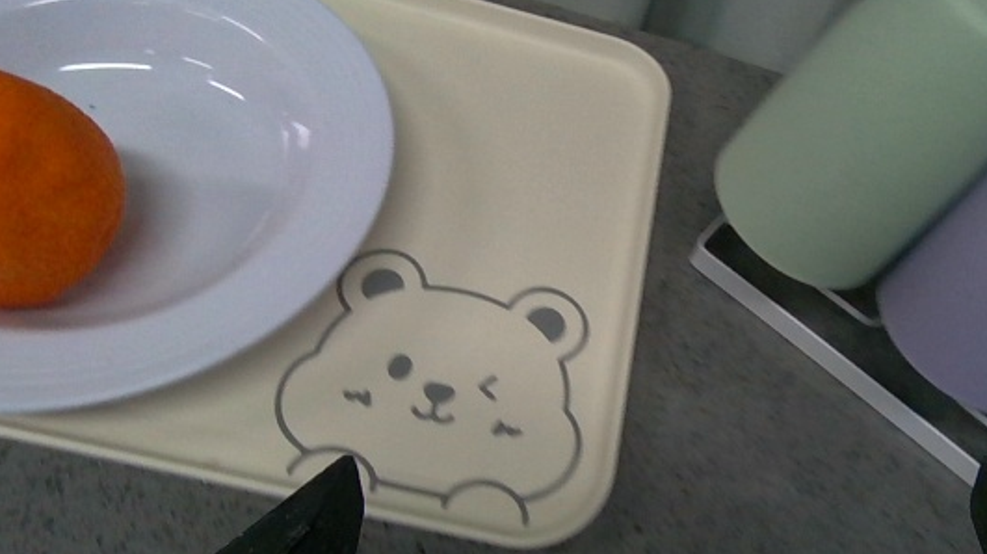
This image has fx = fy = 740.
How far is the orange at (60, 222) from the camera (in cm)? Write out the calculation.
Physical size ~ 6.7 cm
Edges: (60, 95), (60, 294)
Size in the image = 294 - 95 = 199 px
Distance from the camera = focal length * physical size / size in the image = 740 * 6.7 / 199 = 24.9 cm
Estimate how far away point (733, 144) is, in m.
0.29
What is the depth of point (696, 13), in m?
0.43
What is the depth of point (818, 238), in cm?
27.1
